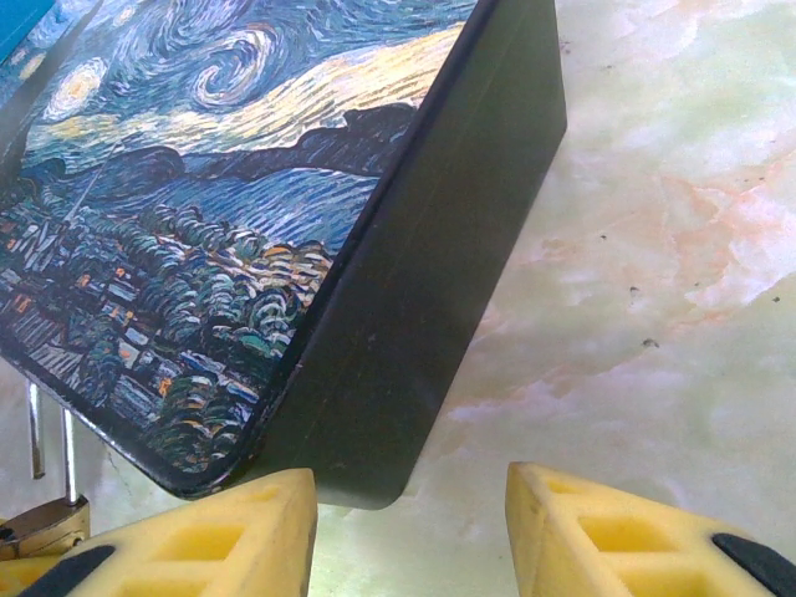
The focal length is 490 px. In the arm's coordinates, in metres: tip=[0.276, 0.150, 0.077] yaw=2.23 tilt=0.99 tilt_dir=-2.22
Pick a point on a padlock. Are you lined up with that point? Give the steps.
Padlock: pixel (42, 522)
Spot straight below the gripper: (492, 515)
Gap right in the image ~ -0.155 m
Gap up in the image ~ 0.002 m
Image right, in the arm's axes = (cos(yaw), sin(yaw)) = (cos(2.23), sin(2.23)) = (-0.612, 0.790)
Image up, in the arm's axes = (-sin(yaw), cos(yaw)) = (-0.790, -0.612)
Move = gap right * image right + gap up * image up = -0.155 * (-0.612, 0.790) + 0.002 * (-0.790, -0.612) = (0.093, -0.124) m
New position = tip + move = (0.276, 0.150) + (0.093, -0.124) = (0.369, 0.026) m
Distance to move = sqrt(0.093**2 + (-0.124)**2) = 0.155 m
Lined up (within 0.02 m)? 0.155 >= 0.02, so no
